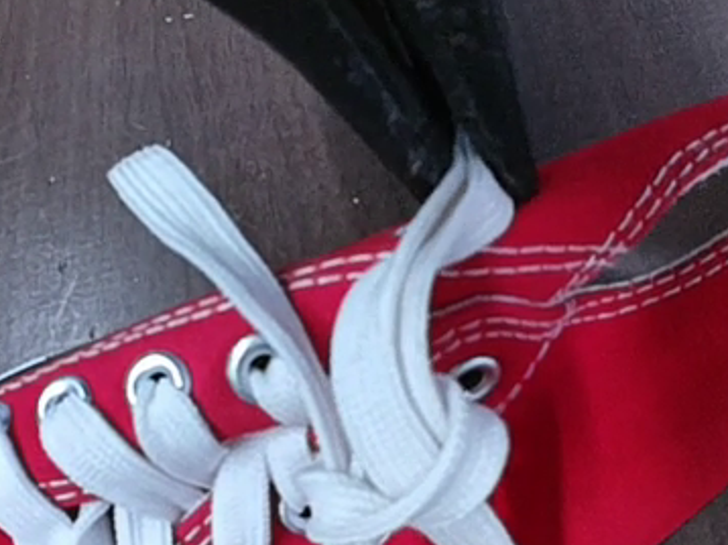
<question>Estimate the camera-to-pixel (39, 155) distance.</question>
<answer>Roughly 17.0 centimetres.</answer>
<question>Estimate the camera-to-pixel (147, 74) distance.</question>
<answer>Roughly 17.7 centimetres.</answer>
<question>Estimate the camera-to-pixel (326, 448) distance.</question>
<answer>Roughly 8.0 centimetres.</answer>
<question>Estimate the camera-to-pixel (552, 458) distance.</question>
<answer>Roughly 10.1 centimetres.</answer>
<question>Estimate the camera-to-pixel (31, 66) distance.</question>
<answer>Roughly 18.3 centimetres.</answer>
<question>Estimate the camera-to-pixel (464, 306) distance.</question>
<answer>Roughly 9.7 centimetres.</answer>
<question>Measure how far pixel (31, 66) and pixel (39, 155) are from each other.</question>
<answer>Close to 3.5 centimetres.</answer>
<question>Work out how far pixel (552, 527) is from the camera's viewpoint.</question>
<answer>The depth is 9.8 centimetres.</answer>
